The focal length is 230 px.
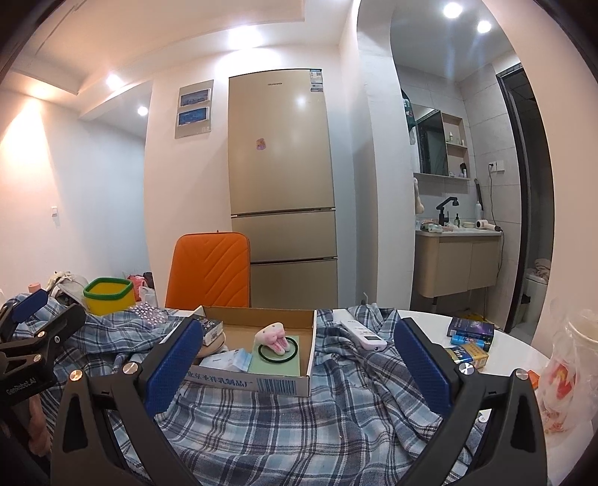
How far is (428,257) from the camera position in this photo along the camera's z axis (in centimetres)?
123.4

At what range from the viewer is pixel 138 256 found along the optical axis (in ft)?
9.332

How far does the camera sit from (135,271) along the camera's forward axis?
9.177 ft

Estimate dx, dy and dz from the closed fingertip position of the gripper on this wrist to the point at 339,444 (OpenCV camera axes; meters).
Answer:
(0.039, 0.158, 0.039)

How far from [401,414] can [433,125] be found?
6.552 ft

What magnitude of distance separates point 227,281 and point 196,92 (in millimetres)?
1681

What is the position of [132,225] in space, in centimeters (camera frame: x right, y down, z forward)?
(-246.6, -38.6, 273.5)

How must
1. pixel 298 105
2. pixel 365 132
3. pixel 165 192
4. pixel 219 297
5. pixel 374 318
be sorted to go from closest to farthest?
pixel 374 318 < pixel 219 297 < pixel 298 105 < pixel 365 132 < pixel 165 192

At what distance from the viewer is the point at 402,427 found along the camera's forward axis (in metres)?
0.168

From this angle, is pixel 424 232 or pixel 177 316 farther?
pixel 424 232

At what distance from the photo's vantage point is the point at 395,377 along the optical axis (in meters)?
0.241

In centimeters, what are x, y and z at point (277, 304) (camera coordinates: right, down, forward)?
(-11.4, 27.4, 117.9)

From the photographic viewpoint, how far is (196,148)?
1.502m

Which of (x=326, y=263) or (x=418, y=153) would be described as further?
(x=418, y=153)

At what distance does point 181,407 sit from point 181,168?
1.737 metres

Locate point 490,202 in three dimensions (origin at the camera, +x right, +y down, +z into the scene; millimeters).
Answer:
(1622, -421, 1410)

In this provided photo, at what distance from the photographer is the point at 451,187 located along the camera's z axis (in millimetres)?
1565

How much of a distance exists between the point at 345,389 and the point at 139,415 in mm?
264

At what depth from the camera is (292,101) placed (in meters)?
1.001

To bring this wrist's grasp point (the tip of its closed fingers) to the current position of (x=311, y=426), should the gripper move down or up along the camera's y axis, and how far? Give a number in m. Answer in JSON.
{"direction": "down", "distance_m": 0.157}

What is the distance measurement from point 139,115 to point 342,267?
120.98 inches

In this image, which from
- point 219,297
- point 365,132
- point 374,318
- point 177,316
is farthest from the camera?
point 365,132

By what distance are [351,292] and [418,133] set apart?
1387 mm

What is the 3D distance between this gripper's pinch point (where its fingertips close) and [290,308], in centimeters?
108.9

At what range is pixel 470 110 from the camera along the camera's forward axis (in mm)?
1372

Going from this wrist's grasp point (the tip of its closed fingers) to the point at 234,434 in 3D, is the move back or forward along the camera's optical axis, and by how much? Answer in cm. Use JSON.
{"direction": "forward", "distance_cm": 5.6}

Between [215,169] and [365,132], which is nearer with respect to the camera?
[365,132]
